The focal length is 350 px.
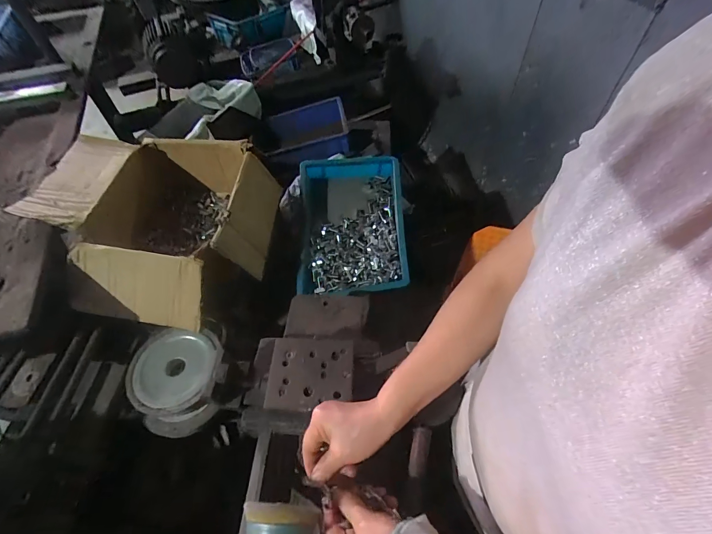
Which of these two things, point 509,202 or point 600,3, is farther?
point 509,202

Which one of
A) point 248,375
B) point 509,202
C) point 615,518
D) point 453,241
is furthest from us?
point 453,241

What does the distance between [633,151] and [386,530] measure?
0.371 meters

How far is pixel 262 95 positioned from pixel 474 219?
3.865 feet

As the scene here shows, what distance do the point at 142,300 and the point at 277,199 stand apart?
429 millimetres

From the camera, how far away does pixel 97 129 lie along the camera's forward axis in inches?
54.78

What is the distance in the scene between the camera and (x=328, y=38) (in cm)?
137.6

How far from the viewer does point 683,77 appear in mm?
191

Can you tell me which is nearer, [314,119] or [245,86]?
[245,86]

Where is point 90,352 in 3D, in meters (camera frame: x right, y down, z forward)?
(-0.518, 0.167, 0.689)

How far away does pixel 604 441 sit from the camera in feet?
0.575

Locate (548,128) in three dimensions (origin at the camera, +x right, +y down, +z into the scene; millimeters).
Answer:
(635, -457, 1170)

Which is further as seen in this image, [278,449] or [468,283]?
[278,449]

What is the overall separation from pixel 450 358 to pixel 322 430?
154 mm

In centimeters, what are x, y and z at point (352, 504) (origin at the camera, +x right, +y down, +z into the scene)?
(-0.4, 24.7, 36.9)

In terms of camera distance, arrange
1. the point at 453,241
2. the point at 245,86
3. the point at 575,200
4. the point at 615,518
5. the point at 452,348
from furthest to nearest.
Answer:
the point at 453,241 > the point at 245,86 > the point at 452,348 > the point at 575,200 > the point at 615,518

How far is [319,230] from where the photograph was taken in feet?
2.889

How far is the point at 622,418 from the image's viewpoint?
0.568ft

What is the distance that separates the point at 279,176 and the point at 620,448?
3.394 ft

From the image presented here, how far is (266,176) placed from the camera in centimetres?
87.5

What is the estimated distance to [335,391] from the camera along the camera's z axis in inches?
17.90

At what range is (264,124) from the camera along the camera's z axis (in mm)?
1238

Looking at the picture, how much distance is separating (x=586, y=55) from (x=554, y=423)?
1217 millimetres
